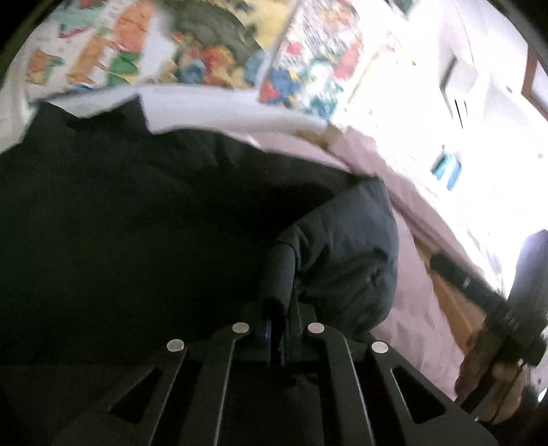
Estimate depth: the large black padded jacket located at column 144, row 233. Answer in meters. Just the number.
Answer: 0.18
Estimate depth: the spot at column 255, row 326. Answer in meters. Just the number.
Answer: 0.08
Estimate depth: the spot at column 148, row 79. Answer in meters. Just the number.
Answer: 0.26
